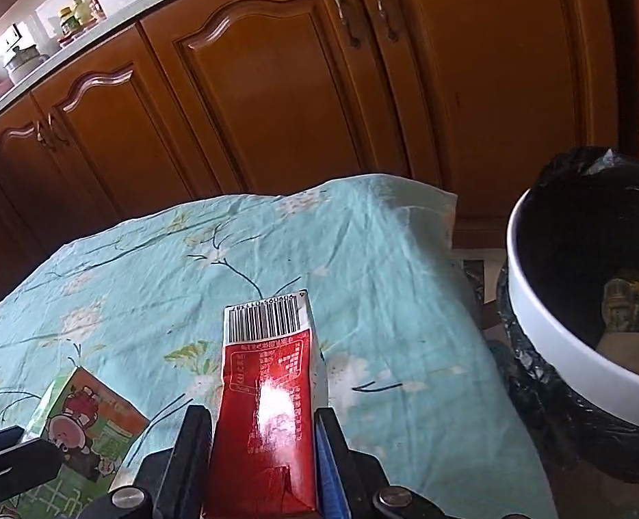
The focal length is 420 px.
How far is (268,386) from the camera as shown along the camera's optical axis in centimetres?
11.9

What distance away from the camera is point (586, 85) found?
61.1 cm

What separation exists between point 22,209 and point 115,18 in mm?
878

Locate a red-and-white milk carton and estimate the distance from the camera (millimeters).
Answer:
(269, 429), 106 millimeters

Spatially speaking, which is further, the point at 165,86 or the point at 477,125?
the point at 165,86

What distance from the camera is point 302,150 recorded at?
2.879 feet

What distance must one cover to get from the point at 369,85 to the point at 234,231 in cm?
50.1

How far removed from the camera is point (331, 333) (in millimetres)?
248

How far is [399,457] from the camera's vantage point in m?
0.172

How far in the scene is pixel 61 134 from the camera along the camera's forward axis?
0.991m

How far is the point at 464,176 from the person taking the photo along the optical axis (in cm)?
81.5

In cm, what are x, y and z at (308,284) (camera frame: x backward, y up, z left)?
(-29.1, -1.7, 0.8)

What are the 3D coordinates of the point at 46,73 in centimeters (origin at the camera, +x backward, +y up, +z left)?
(-85.8, 51.8, 68.3)

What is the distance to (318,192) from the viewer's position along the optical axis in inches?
15.62

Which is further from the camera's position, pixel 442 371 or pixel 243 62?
pixel 243 62

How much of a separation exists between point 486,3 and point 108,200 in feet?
3.540

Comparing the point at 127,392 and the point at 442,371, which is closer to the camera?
the point at 442,371

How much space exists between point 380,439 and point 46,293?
42.4 cm
